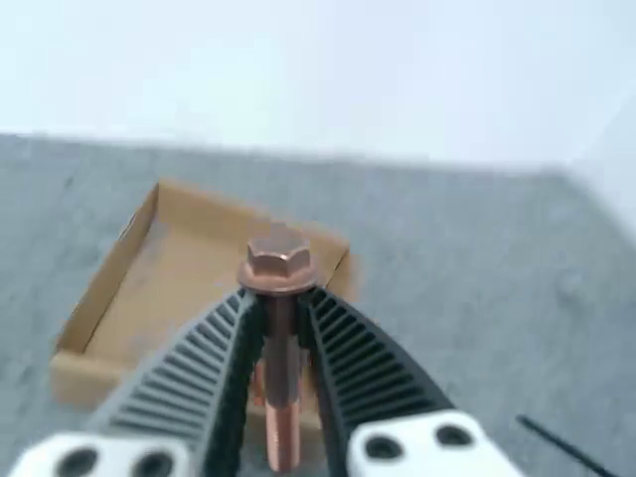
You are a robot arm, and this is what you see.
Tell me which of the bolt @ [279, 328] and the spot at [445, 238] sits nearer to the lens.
The bolt @ [279, 328]
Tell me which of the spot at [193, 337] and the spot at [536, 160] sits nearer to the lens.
The spot at [193, 337]
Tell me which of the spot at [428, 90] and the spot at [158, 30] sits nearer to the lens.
The spot at [158, 30]
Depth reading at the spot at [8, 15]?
Around 32 centimeters
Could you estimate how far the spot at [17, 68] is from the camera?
Around 35 centimeters
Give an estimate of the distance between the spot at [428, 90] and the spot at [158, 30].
Around 28 centimeters
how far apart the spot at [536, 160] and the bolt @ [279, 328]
Around 62 centimeters
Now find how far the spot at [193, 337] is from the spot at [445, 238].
Around 40 centimeters
